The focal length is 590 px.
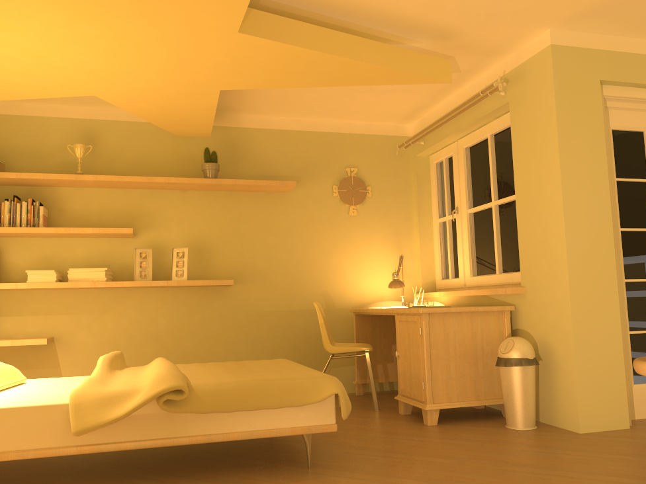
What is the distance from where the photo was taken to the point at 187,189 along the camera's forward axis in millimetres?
4815

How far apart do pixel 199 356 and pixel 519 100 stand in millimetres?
3072

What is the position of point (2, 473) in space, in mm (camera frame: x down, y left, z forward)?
(1111, 1536, 2802)

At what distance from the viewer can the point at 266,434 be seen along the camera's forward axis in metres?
2.66

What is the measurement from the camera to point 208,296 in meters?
4.81

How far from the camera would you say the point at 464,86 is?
178 inches

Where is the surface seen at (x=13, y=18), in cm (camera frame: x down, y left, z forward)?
(-106, 147, 276)

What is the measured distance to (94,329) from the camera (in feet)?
14.9

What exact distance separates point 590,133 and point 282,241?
2532mm

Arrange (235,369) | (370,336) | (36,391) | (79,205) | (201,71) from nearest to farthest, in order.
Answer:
1. (36,391)
2. (235,369)
3. (201,71)
4. (79,205)
5. (370,336)

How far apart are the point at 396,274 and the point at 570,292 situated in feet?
5.22

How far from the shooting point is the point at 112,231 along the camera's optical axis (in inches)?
172

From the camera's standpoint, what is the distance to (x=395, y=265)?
5.30 meters

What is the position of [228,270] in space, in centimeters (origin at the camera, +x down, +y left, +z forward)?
(24, 79, 487)

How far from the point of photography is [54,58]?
127 inches

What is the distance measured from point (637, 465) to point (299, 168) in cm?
338

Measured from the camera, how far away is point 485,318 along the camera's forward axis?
12.6 feet

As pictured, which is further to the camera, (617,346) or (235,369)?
(617,346)

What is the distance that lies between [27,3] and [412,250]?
366 centimetres

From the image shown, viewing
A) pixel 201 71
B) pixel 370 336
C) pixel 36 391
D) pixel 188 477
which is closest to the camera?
pixel 188 477

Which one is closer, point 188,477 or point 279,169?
point 188,477

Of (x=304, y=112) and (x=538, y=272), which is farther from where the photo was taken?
(x=304, y=112)

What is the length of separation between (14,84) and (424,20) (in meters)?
2.51
